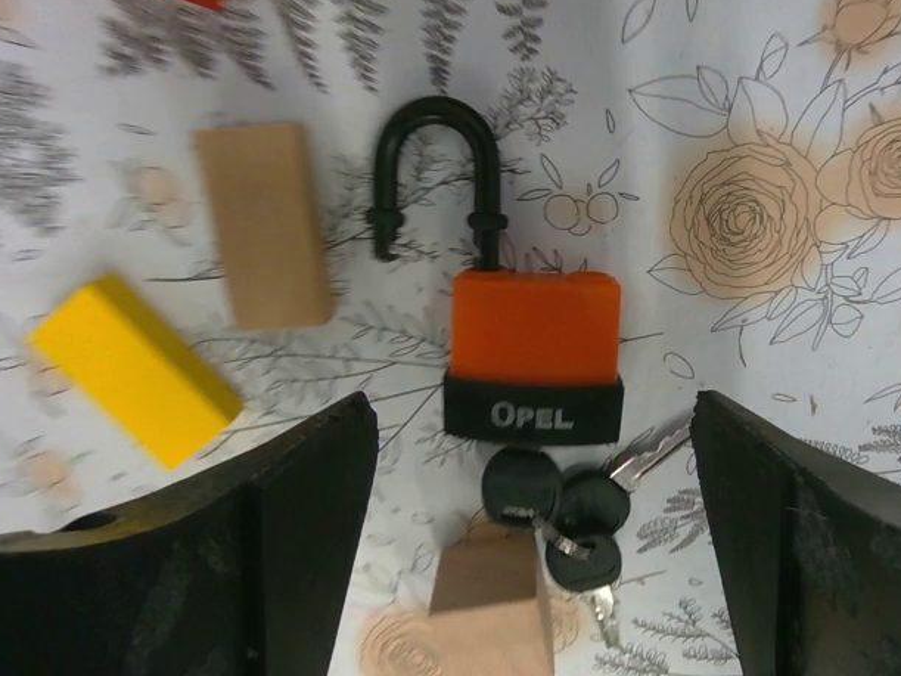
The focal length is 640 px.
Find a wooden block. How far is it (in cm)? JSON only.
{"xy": [255, 158], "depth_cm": 15.0}
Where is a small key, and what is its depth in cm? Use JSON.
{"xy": [593, 512], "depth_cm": 18.5}
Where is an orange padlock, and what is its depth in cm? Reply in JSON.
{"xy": [533, 384], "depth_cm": 15.8}
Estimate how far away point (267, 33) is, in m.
0.152
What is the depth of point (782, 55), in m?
0.156
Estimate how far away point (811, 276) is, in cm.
17.3
